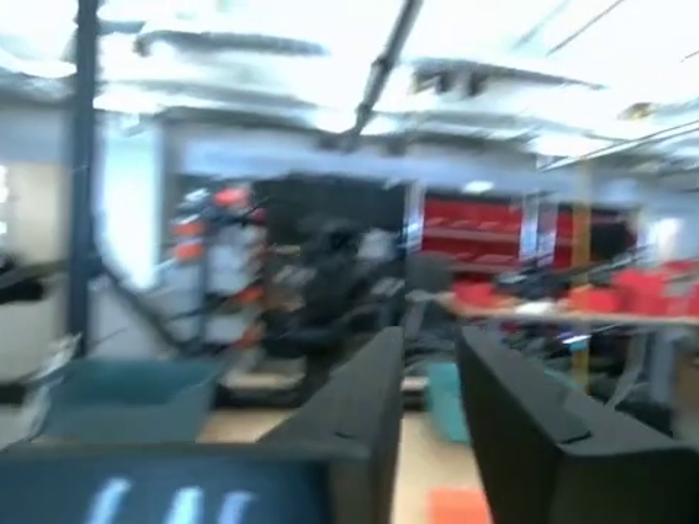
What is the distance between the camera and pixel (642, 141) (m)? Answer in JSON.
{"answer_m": 4.14}
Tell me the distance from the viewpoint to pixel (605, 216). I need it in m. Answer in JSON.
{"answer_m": 4.19}
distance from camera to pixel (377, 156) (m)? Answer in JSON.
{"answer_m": 4.30}
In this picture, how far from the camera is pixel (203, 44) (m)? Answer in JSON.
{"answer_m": 3.64}
